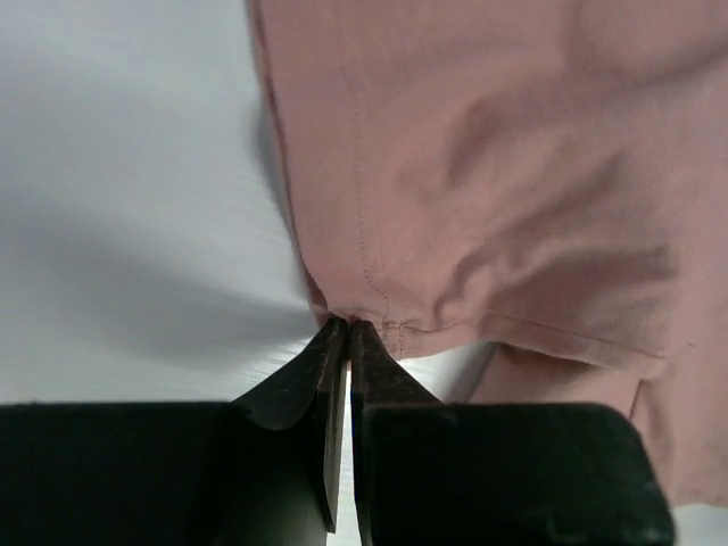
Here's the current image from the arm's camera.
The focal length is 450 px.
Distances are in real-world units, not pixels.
The spot at pixel column 142, row 231 and the spot at pixel column 44, row 204 are 24 mm apart.
The estimated depth of the spot at pixel column 513, row 34 from the camera is 139 mm.
Measured from the camera, the spot at pixel column 349, row 185 is 138 mm away.
Seen from the camera, of the spot at pixel column 44, row 204 and the spot at pixel column 563, row 345 the further one is the spot at pixel column 563, row 345.
Looking at the spot at pixel column 582, row 352 and the spot at pixel column 369, row 193, the camera sits closer to the spot at pixel column 369, row 193.
The camera sees the spot at pixel column 142, row 231 at a depth of 126 mm.
As the crow flies, the spot at pixel column 582, row 352 to the spot at pixel column 563, row 345 is 9 mm.
